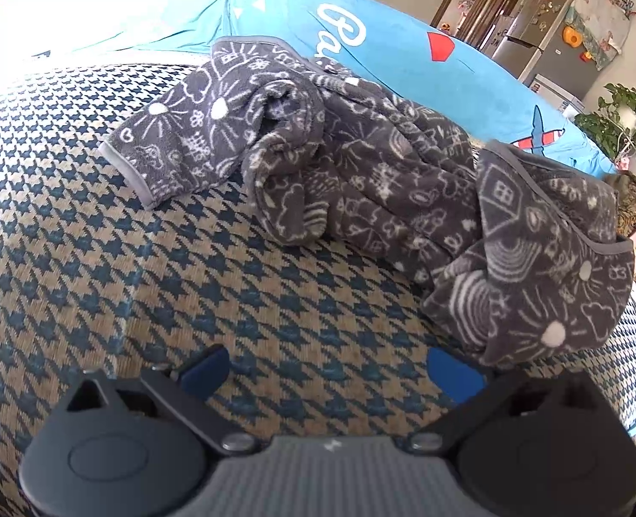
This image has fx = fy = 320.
Looking at pixel [329, 34] and pixel [517, 394], what sits nearer the lens is pixel [517, 394].
The 3D distance between pixel [329, 34] and pixel [333, 158] comes to 316 mm.
Taking depth into account, pixel [467, 194] and pixel [243, 339] are 173 mm apart.
Pixel [243, 339] sits 169 mm from the camera.
Of pixel [467, 194] and pixel [333, 158], the camera is farther from pixel [333, 158].
Relative to the camera, pixel [220, 250] sits at a depth of 203 mm.
The camera sees pixel [240, 231] at a depth of 220 mm.
